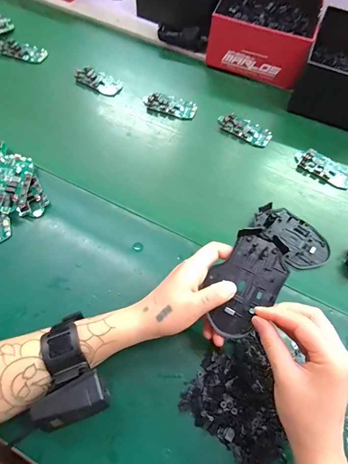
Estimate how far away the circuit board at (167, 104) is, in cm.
53.2
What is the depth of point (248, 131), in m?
0.506
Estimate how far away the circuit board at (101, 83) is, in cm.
55.2
